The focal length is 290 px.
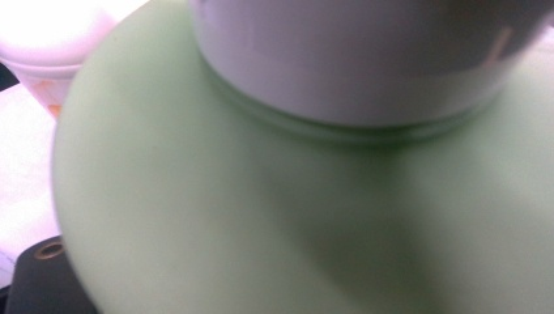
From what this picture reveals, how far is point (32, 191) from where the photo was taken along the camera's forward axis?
0.24m

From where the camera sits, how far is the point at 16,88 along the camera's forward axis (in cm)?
31.8

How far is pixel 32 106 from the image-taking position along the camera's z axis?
30.0 centimetres

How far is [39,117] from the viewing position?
0.29 metres

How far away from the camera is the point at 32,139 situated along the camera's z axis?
0.28 metres

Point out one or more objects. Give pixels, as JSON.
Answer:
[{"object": "green shoulder", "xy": [261, 216]}]

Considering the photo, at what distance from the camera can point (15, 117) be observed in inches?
11.46
